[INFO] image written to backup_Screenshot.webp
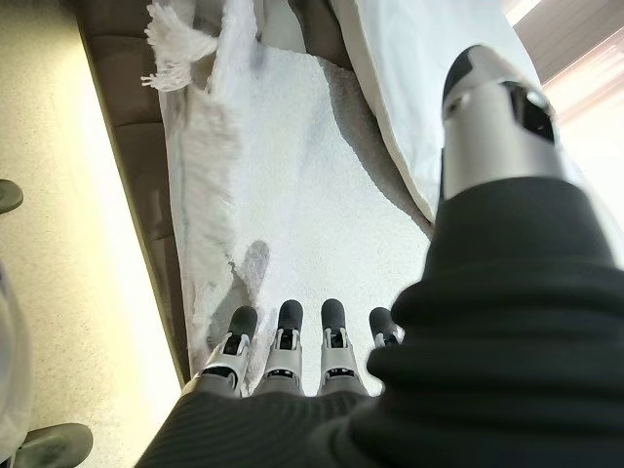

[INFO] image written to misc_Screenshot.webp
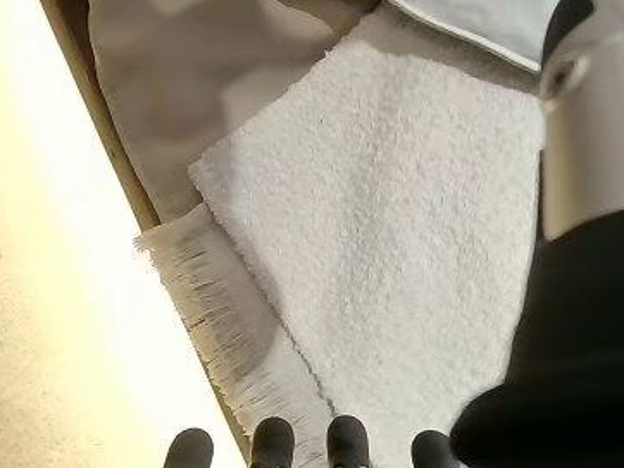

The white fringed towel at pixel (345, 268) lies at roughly 33.7 centimetres from the camera.
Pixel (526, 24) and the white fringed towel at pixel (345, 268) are 16.3 centimetres apart.
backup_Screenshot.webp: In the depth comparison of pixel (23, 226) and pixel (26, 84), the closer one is pixel (23, 226).
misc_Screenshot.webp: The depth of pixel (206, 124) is 37.7 centimetres.
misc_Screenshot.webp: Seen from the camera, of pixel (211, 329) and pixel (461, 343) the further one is pixel (211, 329).
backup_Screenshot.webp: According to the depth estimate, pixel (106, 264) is 54.2 centimetres from the camera.
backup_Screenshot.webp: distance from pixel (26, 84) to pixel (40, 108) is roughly 6.4 centimetres
